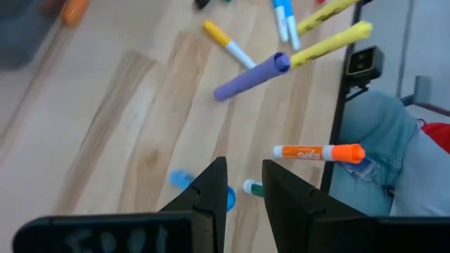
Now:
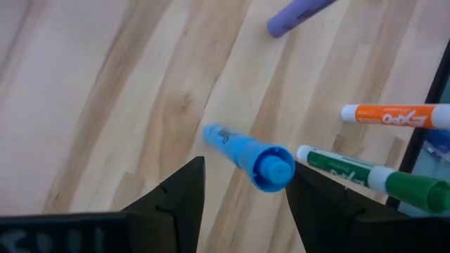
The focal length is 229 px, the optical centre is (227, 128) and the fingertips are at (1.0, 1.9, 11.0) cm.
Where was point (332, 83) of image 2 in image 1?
[264, 132]
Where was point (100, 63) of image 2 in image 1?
[86, 128]
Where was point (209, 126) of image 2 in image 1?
[175, 172]
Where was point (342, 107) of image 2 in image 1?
[273, 147]
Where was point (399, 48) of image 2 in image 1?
[307, 103]
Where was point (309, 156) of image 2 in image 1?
[252, 187]
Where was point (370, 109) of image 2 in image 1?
[289, 149]
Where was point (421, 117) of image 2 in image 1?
[317, 154]
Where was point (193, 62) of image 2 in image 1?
[160, 123]
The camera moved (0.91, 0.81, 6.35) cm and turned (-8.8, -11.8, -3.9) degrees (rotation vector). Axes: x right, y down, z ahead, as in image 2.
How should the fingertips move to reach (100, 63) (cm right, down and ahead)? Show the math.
Match in image 1: (86, 128)
Lens distortion: small
Without the rotation = (86, 128) rotated by (8.8, 11.8, 3.9) degrees = (144, 87)
Disparity in x = 144 - 100 = 44 px
Pixels from centre = 144 - 227 = -83 px
Depth = (focal length * move right - pixels from centre * move ahead) / disparity = (229 * 0.91 - (-83) * 6.35) / 44 = (208.39 - (-527.05)) / 44 = 735.44 / 44 = 16.7 cm
Right of the camera: about -9.4 cm
Down from the camera: about -4.8 cm
From the fingertips = (right, down, depth) - fingertips = (-9.4, -4.8, 16.7) - (1.0, 1.9, 11.0) = (-10.4, -6.7, 5.7) cm
Is that point where the fingertips would close? no
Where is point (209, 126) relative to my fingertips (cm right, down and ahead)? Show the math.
Match in image 1: (175, 172)
Lens distortion: small
Without the rotation = (175, 172) rotated by (8.8, 11.8, 3.9) degrees = (222, 134)
Disparity in x = 222 - 209 = 13 px
Pixels from centre = 222 - 227 = -5 px
Depth = (focal length * move right - pixels from centre * move ahead) / disparity = (229 * 0.91 - (-5) * 6.35) / 13 = (208.39 - (-31.75)) / 13 = 240.14 / 13 = 18.5 cm
Right of the camera = (x - centre x) * depth / focal length = (209 - 227) * 18.5 / 229 = -1.5 cm
Down from the camera = (y - centre y) * depth / focal length = (126 - 128) * 18.5 / 229 = -0.2 cm
From the fingertips = (right, down, depth) - fingertips = (-1.5, -0.2, 18.5) - (1.0, 1.9, 11.0) = (-2.5, -2.1, 7.5) cm
Is that point where the fingertips would close? no
